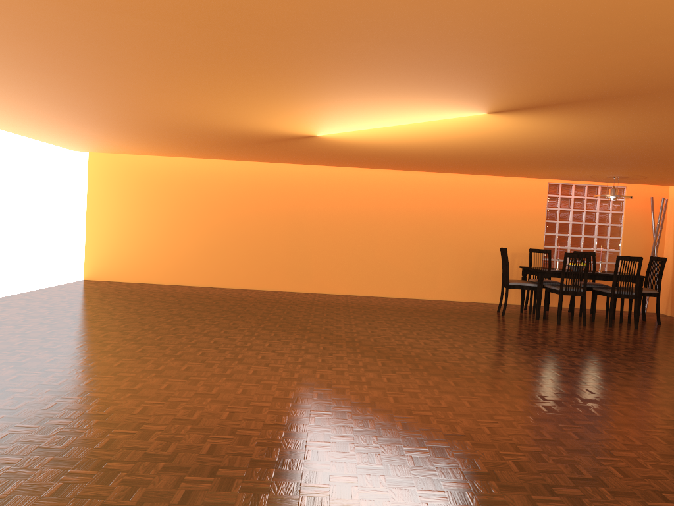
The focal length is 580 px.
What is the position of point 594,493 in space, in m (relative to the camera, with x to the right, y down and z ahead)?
(0.96, 0.90, 2.18)

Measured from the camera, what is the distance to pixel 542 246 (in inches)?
318

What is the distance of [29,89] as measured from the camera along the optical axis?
3.83 metres

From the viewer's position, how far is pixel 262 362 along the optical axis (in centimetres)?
393

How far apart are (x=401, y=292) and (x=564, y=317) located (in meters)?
2.14

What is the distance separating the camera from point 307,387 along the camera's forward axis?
339 cm

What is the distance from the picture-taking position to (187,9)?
2.18 meters

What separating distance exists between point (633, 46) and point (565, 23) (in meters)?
0.40

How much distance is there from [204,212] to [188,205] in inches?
9.2

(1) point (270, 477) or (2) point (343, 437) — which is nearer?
(1) point (270, 477)

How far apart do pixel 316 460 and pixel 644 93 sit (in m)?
2.45

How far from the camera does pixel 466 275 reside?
8077 millimetres

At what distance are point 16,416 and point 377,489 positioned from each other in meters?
1.69

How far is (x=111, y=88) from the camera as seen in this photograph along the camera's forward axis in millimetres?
3644

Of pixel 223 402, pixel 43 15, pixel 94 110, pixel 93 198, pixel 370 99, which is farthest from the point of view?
pixel 93 198

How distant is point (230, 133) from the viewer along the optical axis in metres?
5.23

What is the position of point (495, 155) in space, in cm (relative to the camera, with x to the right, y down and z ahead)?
(153, -94, 564)

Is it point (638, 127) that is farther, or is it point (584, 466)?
point (638, 127)

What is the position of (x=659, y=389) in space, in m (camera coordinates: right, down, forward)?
(2.11, 0.89, 3.82)

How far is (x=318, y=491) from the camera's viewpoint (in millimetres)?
2063

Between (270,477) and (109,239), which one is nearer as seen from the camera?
(270,477)

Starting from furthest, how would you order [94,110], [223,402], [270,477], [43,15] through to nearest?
[94,110]
[223,402]
[43,15]
[270,477]

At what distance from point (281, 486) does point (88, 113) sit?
365 centimetres
